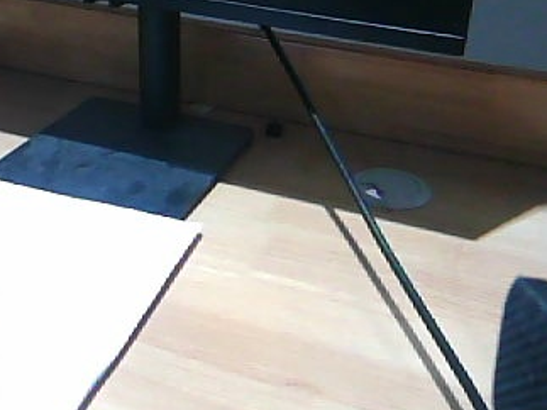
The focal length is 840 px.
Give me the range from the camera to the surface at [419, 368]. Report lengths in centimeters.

50.6

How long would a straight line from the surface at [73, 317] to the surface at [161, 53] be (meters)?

0.270

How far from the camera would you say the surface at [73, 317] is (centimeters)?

51.5

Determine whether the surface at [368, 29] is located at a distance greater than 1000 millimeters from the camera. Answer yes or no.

No.

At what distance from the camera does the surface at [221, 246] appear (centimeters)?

60.0

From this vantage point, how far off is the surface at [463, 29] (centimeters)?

51.3

